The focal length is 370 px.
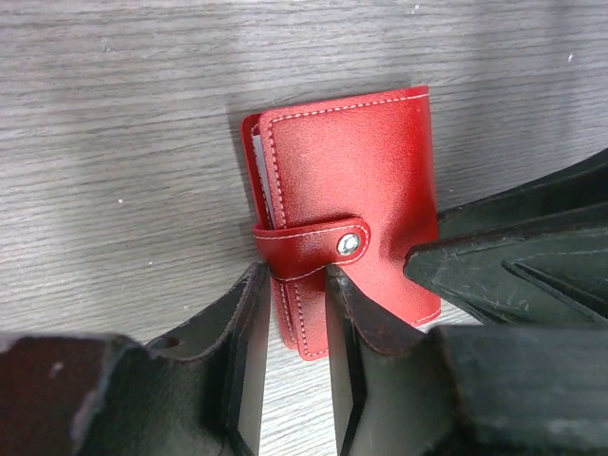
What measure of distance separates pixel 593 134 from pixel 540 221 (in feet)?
0.412

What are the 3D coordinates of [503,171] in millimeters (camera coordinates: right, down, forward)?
(101, -30, 188)

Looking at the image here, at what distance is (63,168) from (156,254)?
1.69 inches

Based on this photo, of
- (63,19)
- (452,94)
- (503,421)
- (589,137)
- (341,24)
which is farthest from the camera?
(589,137)

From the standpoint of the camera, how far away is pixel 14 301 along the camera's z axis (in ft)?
0.430

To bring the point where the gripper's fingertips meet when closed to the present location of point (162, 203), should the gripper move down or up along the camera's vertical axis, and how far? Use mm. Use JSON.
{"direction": "up", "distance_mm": 28}

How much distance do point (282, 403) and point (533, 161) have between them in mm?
177

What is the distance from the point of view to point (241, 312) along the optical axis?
0.094 metres

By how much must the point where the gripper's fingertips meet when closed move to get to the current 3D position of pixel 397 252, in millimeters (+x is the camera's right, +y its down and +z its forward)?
(42, -9, 8)

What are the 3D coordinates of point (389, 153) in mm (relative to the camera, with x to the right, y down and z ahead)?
(33, -29, 143)

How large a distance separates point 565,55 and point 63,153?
0.746 feet

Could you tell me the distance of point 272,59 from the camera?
0.458ft

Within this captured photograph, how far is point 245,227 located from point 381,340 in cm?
9.0

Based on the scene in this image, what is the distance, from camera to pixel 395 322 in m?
0.087

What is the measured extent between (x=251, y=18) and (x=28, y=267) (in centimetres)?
11.9

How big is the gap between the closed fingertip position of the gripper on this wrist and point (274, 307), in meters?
0.025

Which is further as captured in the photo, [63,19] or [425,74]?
[425,74]

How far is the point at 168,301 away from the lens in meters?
0.149

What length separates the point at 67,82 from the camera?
0.396ft

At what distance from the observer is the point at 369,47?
0.493ft

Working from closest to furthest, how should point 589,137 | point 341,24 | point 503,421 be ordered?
point 503,421, point 341,24, point 589,137

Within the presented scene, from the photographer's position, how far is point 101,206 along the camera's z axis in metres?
0.133

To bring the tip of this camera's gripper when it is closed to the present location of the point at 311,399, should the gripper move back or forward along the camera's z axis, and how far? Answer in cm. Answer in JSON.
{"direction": "forward", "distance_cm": 3.5}

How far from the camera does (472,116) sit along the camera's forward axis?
0.174 meters

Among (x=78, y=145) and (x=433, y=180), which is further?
(x=433, y=180)

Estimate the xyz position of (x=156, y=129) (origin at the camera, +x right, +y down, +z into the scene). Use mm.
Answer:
(-53, -36, 133)

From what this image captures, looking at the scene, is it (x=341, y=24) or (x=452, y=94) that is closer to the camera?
(x=341, y=24)
